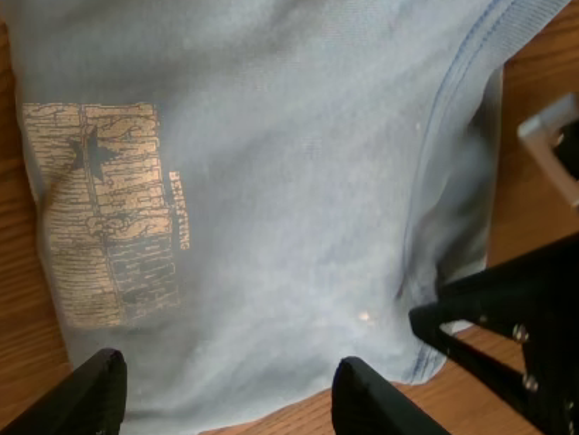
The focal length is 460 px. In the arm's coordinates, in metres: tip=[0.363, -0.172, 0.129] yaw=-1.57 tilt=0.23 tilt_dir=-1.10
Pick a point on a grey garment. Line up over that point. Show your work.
Grey garment: pixel (264, 202)
Spot straight below the gripper: (184, 217)
Error right in the picture: about 0.035 m
Error up in the picture: about 0.001 m
Picture right, in the arm's axes = (cos(yaw), sin(yaw)) = (cos(-1.57), sin(-1.57)) = (0.001, -1.000)
Picture up, in the arm's axes = (-sin(yaw), cos(yaw)) = (1.000, 0.001)
Move = error right * picture right + error up * picture up = 0.035 * (0.001, -1.000) + 0.001 * (1.000, 0.001) = (0.001, -0.035) m
Target = tip + move = (0.363, -0.172) + (0.001, -0.035) = (0.364, -0.207) m
Distance to move = sqrt(0.001^2 + (-0.035)^2) = 0.035 m
Lined up before the move (within 0.02 m)? 0.035 >= 0.02, so no
